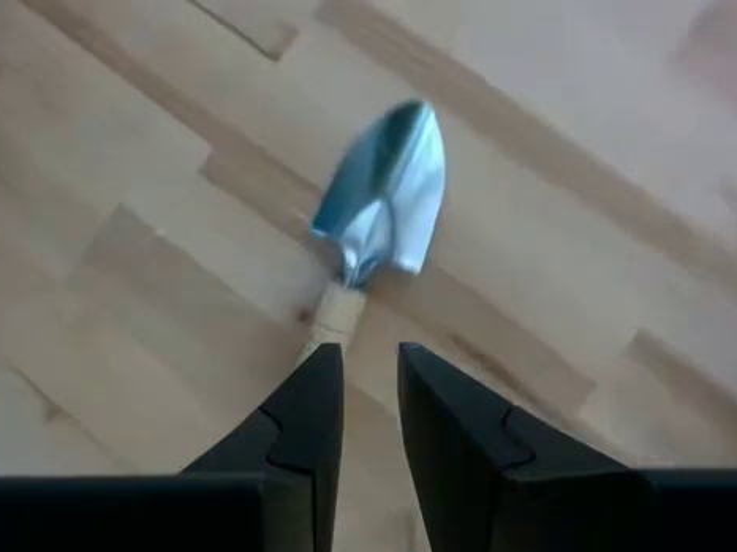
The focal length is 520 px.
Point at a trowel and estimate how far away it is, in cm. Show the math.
Position in the image: (377, 214)
Edge pixels: (314, 215), (428, 250)
Size in the image = √((428 - 314)² + (250 - 215)²) = 119 px
Real size ≈ 4.8 cm
Distance = focal length · real size / size in the image = 520 · 4.8 / 119 = 21.0 cm
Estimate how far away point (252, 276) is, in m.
0.218
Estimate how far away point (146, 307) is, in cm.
22.2
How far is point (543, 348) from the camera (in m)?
0.206
